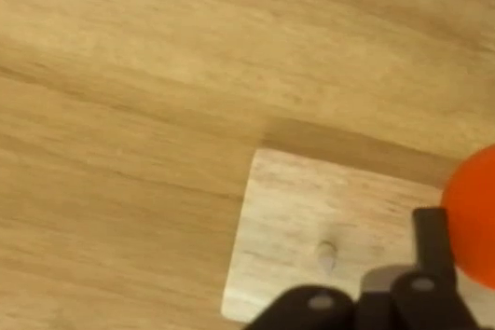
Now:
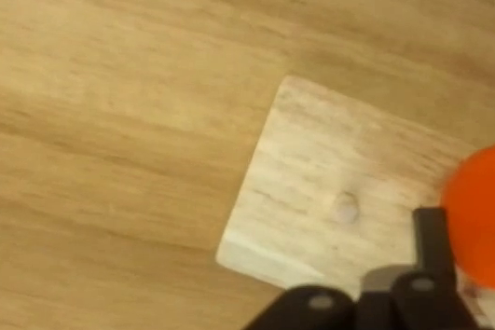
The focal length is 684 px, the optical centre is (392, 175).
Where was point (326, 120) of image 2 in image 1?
[312, 75]
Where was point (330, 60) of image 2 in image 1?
[316, 20]
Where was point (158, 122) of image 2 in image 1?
[161, 75]
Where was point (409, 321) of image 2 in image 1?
on the gripper
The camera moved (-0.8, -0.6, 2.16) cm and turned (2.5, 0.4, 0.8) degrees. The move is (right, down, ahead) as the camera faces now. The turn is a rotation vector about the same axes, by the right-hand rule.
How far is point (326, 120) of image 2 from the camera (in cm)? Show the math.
Same point in image 1: (312, 75)
Lens distortion: small
Corrected for the turn = (312, 75) rotated by (-2.5, -0.4, -0.8) degrees = (306, 106)
Parallax in x = 306 - 326 = -20 px
Pixels from centre = 306 - 392 = -86 px
Depth = (focal length * move right - pixels from centre * move ahead) / parallax = (684 * (-0.8) - (-86) * 2.16) / (-20) = (-547.2 - (-185.76)) / (-20) = -361.44 / (-20) = 18.1 cm
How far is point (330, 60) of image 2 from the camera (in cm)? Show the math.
Same point in image 1: (316, 20)
Lens distortion: small
Corrected for the turn = (316, 20) rotated by (-2.5, -0.4, -0.8) degrees = (310, 52)
Parallax in x = 310 - 330 = -20 px
Pixels from centre = 310 - 392 = -82 px
Depth = (focal length * move right - pixels from centre * move ahead) / parallax = (684 * (-0.8) - (-82) * 2.16) / (-20) = (-547.2 - (-177.12)) / (-20) = -370.08 / (-20) = 18.5 cm
